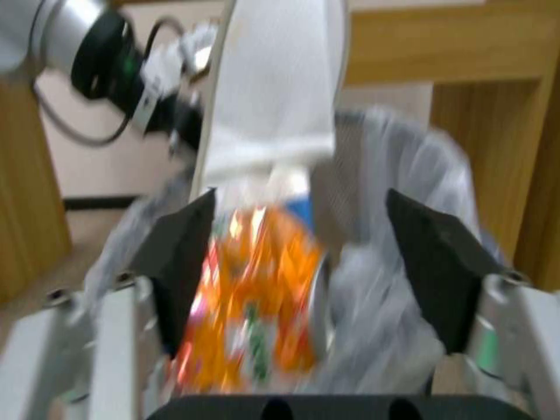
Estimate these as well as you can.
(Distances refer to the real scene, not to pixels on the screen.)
Pixel 459,43 lies at a distance from pixel 266,26 of about 41 centimetres.
Pixel 235,93 and pixel 227,36 are 3 centimetres apart.
In the depth comparison of pixel 459,43 and pixel 227,36, the closer one is pixel 227,36.
The distance from pixel 240,46 to pixel 489,55 is 48 centimetres.
The distance between the camera and pixel 266,26 comes out to 23 centimetres.
Measured from the camera, the closer of pixel 489,55 and pixel 235,93 is pixel 235,93.
